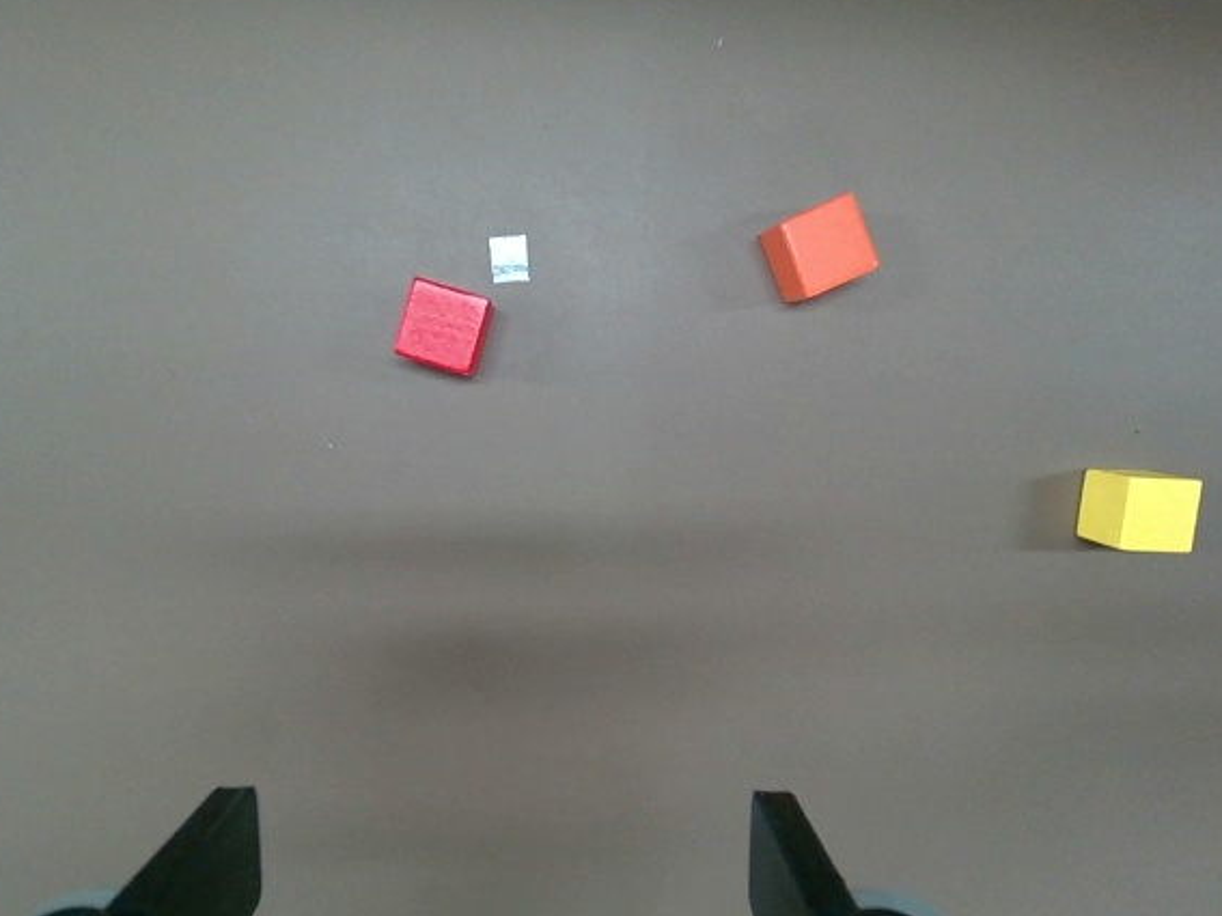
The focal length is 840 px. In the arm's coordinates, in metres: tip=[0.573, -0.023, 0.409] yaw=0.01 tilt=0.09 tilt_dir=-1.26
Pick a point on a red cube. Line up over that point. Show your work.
Red cube: pixel (442, 326)
Where the gripper would land: (528, 477)
Gap right in the picture ≈ -0.050 m
Gap up in the picture ≈ 0.102 m
Picture right, in the arm's axes = (cos(yaw), sin(yaw)) = (cos(0.01), sin(0.01)) = (1.000, 0.010)
Picture up, in the arm's axes = (-sin(yaw), cos(yaw)) = (-0.010, 1.000)
Move = gap right · picture right + gap up · picture up = -0.050 · (1.000, 0.010) + 0.102 · (-0.010, 1.000) = (-0.051, 0.101) m
New position = tip + move = (0.573, -0.023) + (-0.051, 0.101) = (0.522, 0.078) m
Length of the move = √((-0.051)² + 0.101²) = 0.113 m
Lined up before the move (within 0.02 m)? 0.113 ≥ 0.02, so no
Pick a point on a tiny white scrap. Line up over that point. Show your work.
Tiny white scrap: pixel (507, 259)
Where the gripper would land: (528, 477)
Gap right in the picture ≈ -0.010 m
Gap up in the picture ≈ 0.145 m
Picture right, in the arm's axes = (cos(yaw), sin(yaw)) = (cos(0.01), sin(0.01)) = (1.000, 0.010)
Picture up, in the arm's axes = (-sin(yaw), cos(yaw)) = (-0.010, 1.000)
Move = gap right · picture right + gap up · picture up = -0.010 · (1.000, 0.010) + 0.145 · (-0.010, 1.000) = (-0.011, 0.145) m
New position = tip + move = (0.573, -0.023) + (-0.011, 0.145) = (0.562, 0.122) m
Length of the move = √((-0.011)² + 0.145²) = 0.145 m
Lined up before the move (within 0.02 m)? 0.145 ≥ 0.02, so no
